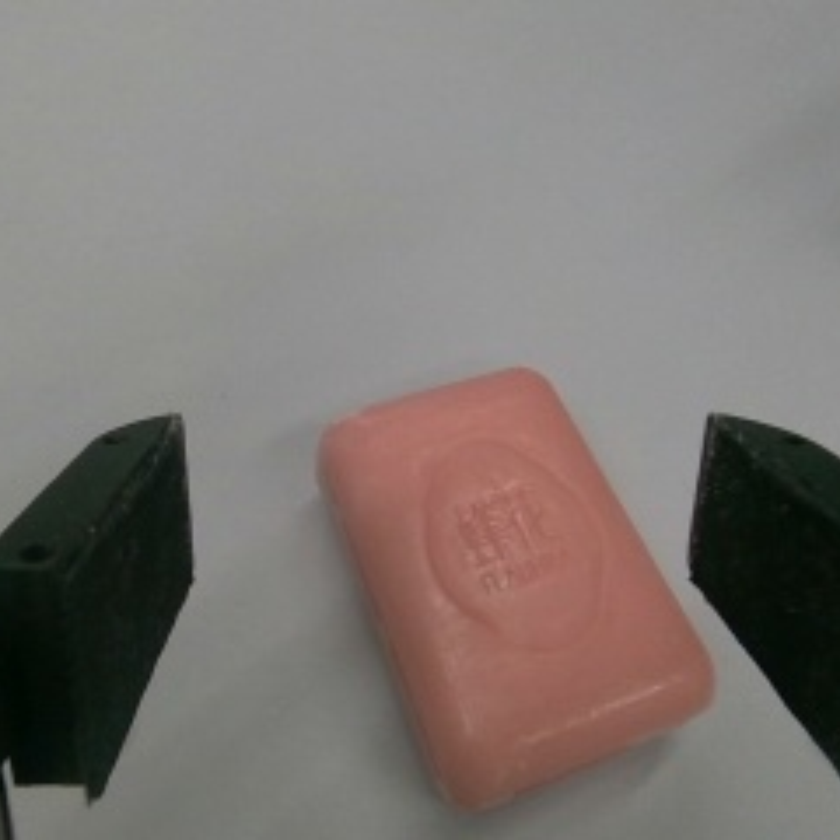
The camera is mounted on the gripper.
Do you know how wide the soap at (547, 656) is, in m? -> 0.052 metres
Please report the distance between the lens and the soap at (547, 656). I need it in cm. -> 13.1 centimetres
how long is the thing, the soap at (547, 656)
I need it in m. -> 0.076 metres
